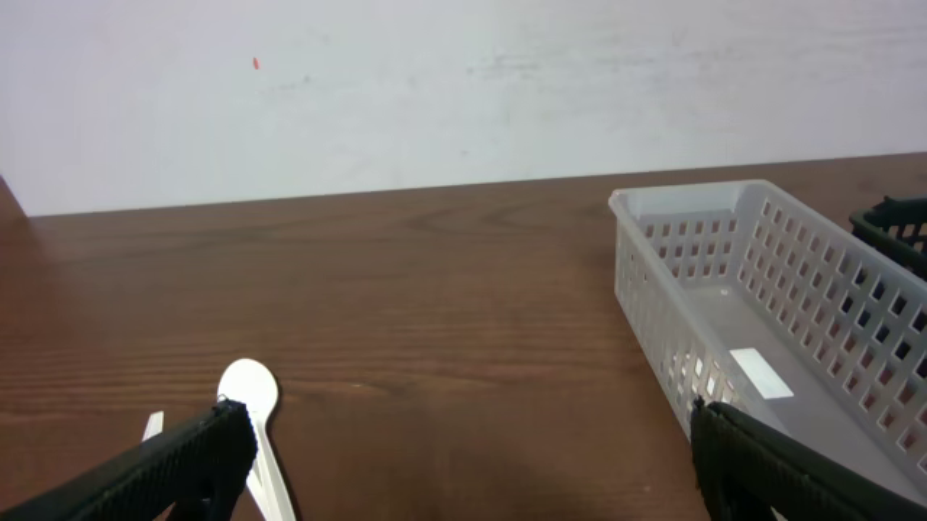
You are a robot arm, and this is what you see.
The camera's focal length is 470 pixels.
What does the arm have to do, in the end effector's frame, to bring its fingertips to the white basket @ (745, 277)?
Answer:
229 millimetres right; 108 millimetres down; 270 millimetres forward
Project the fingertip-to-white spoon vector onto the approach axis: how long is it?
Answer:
183 millimetres
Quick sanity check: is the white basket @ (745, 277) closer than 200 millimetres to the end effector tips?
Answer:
no
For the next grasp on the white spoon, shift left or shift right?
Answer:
left
